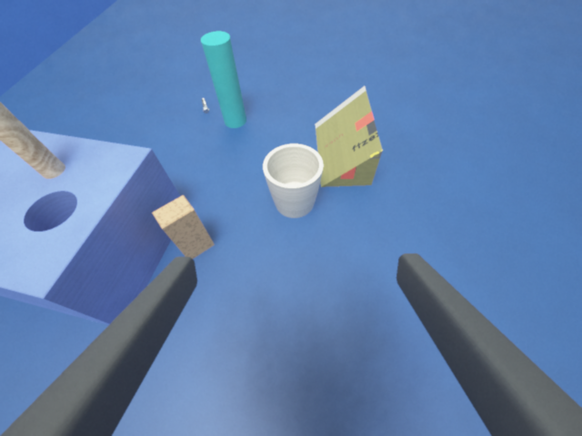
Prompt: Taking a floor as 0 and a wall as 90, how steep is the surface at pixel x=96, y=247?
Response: 90°

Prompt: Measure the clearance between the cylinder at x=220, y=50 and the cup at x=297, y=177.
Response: 10 cm

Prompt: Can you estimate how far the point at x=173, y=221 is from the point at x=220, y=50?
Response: 16 cm

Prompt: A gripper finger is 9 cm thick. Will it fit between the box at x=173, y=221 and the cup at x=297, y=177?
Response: No

